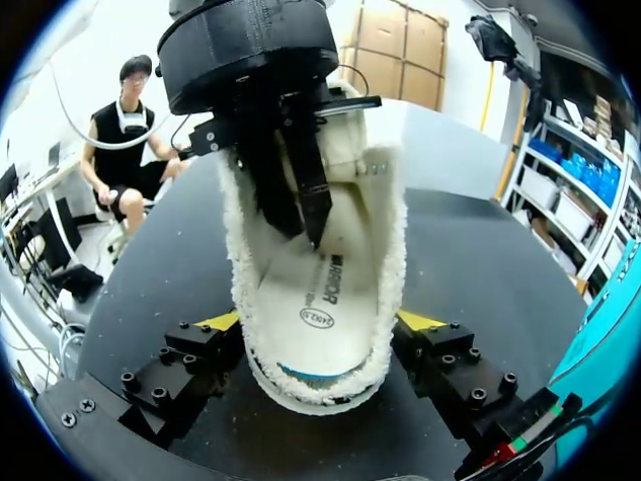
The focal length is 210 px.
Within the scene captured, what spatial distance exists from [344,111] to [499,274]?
0.772ft

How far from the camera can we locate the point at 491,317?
0.135 meters

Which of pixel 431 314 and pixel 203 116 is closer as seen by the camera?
pixel 431 314

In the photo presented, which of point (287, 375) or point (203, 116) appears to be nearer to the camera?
point (287, 375)

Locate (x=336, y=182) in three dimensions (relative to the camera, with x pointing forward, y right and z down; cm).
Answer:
(14.4, 1.1, -4.0)

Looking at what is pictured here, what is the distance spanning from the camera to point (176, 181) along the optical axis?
28.6 centimetres

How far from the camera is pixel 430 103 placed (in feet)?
3.937

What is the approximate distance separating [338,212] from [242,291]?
8.3 cm

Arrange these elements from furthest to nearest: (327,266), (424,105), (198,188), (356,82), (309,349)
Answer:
(424,105) → (356,82) → (198,188) → (327,266) → (309,349)

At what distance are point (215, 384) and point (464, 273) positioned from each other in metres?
0.220

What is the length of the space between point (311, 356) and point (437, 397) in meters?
0.055

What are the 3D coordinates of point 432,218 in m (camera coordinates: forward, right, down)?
(0.262, 0.152, -0.030)

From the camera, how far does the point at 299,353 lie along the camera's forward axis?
3.29 inches

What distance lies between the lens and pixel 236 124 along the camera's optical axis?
104mm

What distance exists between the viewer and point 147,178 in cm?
88.0

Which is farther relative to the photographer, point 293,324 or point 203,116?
point 203,116

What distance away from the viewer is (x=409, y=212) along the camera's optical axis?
26.8cm

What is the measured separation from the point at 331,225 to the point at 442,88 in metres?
1.775

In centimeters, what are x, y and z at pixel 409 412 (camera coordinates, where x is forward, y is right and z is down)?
(8.3, 5.0, 9.7)

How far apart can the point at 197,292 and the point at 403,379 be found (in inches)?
5.92

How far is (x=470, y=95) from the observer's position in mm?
957

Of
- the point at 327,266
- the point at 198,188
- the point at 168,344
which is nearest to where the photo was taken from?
the point at 168,344

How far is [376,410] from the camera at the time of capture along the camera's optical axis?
0.284 feet
